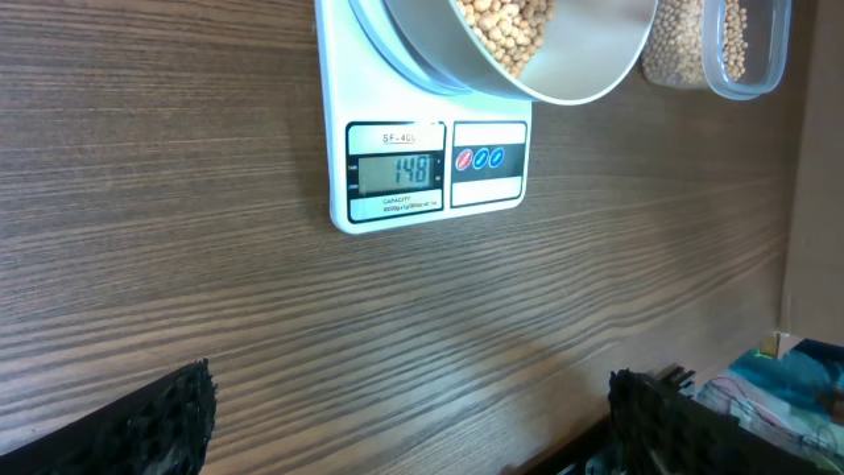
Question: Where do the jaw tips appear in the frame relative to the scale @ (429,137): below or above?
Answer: below

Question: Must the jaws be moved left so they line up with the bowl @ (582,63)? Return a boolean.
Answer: false

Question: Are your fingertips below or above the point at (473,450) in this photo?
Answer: above

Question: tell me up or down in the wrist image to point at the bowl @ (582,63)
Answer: up

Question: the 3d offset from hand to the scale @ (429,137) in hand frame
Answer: 0.004 m to the right, 0.014 m up, 0.183 m forward

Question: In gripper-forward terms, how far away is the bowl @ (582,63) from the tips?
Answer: 0.184 m

